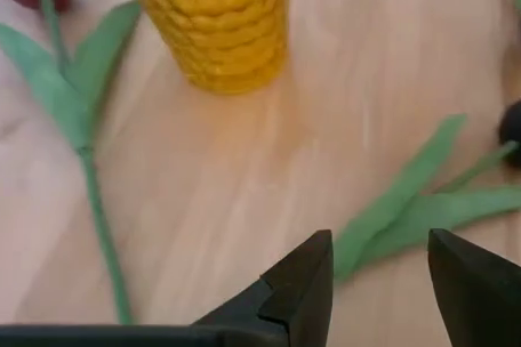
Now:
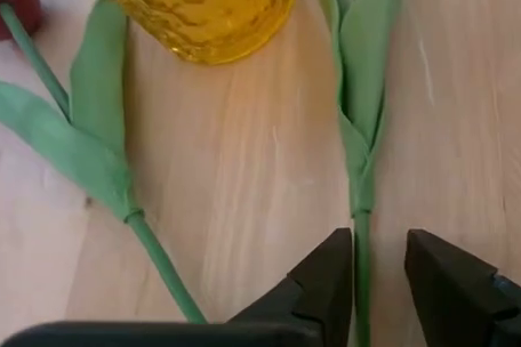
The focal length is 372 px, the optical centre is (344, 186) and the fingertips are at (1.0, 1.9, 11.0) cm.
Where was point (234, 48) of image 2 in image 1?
[236, 85]
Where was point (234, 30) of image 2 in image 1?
[239, 73]
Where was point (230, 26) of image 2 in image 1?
[237, 69]
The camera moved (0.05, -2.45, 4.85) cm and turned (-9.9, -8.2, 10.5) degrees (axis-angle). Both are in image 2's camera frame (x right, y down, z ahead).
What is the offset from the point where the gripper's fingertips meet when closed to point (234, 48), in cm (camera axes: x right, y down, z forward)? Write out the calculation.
Match in image 1: (236, 85)
Lens distortion: small
Corrected for the turn = (236, 85) rotated by (9.9, 8.2, -10.5) degrees = (264, 35)
Parallax in x = 264 - 234 = 30 px
Pixels from centre = 264 - 344 = -80 px
Depth = (focal length * move right - pixels from centre * move ahead) / parallax = (372 * 0.05 - (-80) * 4.85) / 30 = (18.6 - (-388)) / 30 = 406.6 / 30 = 13.6 cm
Right of the camera = (x - centre x) * depth / focal length = (234 - 344) * 13.6 / 372 = -4.0 cm
Down from the camera = (y - centre y) * depth / focal length = (48 - 186) * 13.6 / 372 = -5.0 cm
From the fingertips = (right, down, depth) - fingertips = (-4.0, -5.0, 13.6) - (1.0, 1.9, 11.0) = (-5.0, -6.9, 2.6) cm
Between the fingers? no
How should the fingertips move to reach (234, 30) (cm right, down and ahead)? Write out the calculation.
Match in image 1: (239, 73)
Lens distortion: small
Corrected for the turn = (239, 73) rotated by (9.9, 8.2, -10.5) degrees = (264, 21)
Parallax in x = 264 - 234 = 30 px
Pixels from centre = 264 - 344 = -80 px
Depth = (focal length * move right - pixels from centre * move ahead) / parallax = (372 * 0.05 - (-80) * 4.85) / 30 = (18.6 - (-388)) / 30 = 406.6 / 30 = 13.6 cm
Right of the camera = (x - centre x) * depth / focal length = (234 - 344) * 13.6 / 372 = -4.0 cm
Down from the camera = (y - centre y) * depth / focal length = (30 - 186) * 13.6 / 372 = -5.7 cm
From the fingertips = (right, down, depth) - fingertips = (-4.0, -5.7, 13.6) - (1.0, 1.9, 11.0) = (-5.0, -7.6, 2.6) cm
Between the fingers? no
